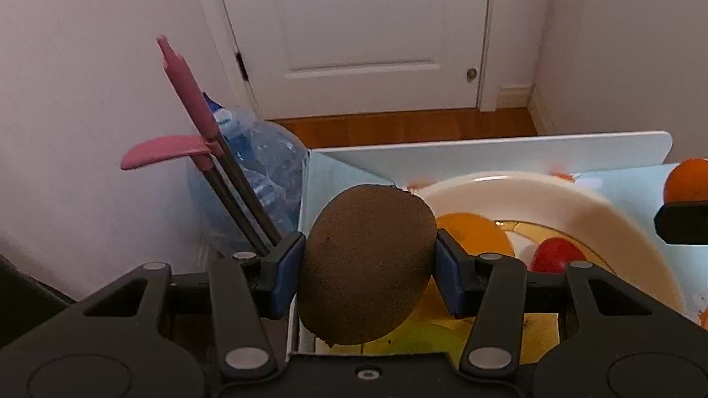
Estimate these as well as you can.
If the two were slid sideways, each keeping its distance from the camera, until they overlapped in the picture, which of the brown kiwi or the small red fruit seen at <553, 253> would be partly hidden?
1) the brown kiwi 2) the small red fruit
2
If every pixel's y is replaced by the image height minus y, which side of the brown kiwi does the small red fruit seen at <553, 253> land on, left or right?
1) right 2) left
1
If you walked around to the far side and faced the camera, would the brown kiwi be on your left or right relative to the small red fruit seen at <553, 253>?
1) right 2) left
1
